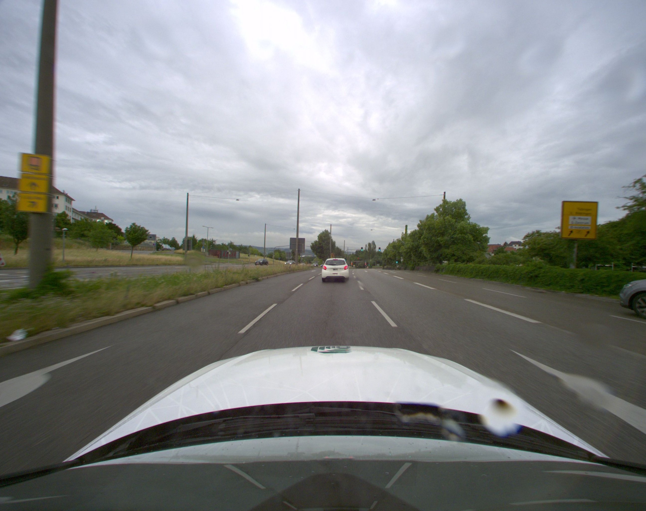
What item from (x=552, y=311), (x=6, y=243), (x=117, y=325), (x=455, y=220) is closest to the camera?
(x=117, y=325)

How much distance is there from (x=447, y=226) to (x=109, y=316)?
31731mm

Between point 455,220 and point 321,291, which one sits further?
point 455,220

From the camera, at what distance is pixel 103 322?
17.9 feet

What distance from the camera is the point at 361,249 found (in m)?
69.4

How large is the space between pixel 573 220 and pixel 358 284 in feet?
38.8

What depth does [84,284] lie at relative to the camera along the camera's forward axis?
6.90 m

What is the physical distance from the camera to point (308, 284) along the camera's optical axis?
12954mm

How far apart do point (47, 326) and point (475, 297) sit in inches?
459

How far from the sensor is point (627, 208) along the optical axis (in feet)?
38.8

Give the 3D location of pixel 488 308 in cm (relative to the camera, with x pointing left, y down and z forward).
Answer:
(-463, 152, 693)

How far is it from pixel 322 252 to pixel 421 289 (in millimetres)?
53359

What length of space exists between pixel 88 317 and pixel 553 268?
62.8 ft

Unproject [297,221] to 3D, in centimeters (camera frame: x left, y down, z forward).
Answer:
(459, -487, 3679)

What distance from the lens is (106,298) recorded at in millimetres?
6293

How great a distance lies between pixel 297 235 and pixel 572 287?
30164 mm

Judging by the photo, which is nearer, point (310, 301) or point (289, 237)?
point (310, 301)

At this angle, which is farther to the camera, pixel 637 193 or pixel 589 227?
pixel 589 227

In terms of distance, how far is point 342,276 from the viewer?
13.9 m

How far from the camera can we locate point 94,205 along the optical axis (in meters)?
6.27

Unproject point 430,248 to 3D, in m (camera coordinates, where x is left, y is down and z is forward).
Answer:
(-13.78, -0.70, 32.32)

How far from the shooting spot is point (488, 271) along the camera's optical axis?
1866 centimetres

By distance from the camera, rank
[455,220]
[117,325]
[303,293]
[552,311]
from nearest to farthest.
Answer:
[117,325]
[552,311]
[303,293]
[455,220]
